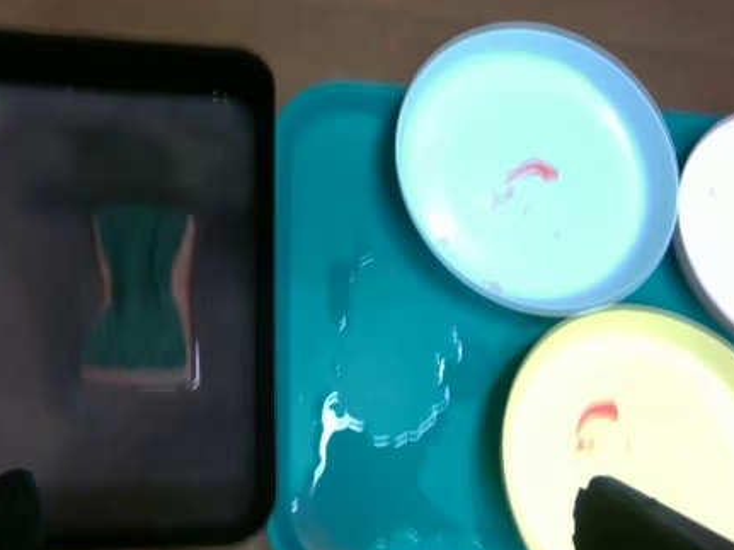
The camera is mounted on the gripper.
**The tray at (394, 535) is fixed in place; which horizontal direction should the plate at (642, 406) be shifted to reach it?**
Left

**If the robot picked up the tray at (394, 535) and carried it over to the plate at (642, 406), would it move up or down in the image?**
Up

